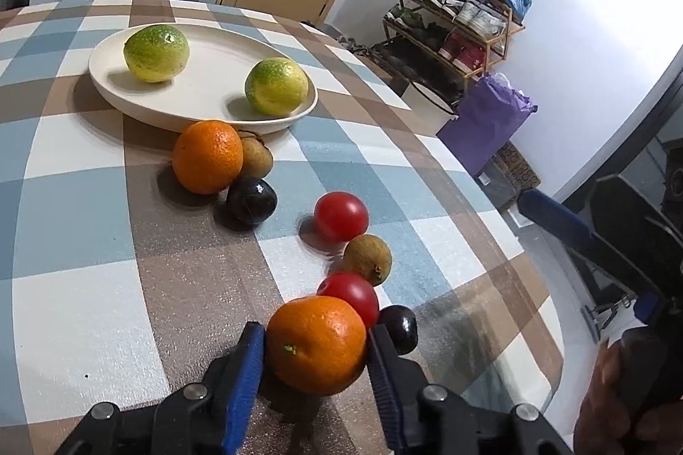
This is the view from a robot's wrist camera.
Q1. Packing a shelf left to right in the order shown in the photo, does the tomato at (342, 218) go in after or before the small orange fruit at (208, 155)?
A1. After

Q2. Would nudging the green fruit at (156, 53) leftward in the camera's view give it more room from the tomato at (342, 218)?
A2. Yes

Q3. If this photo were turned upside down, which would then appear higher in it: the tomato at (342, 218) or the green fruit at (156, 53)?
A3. The tomato

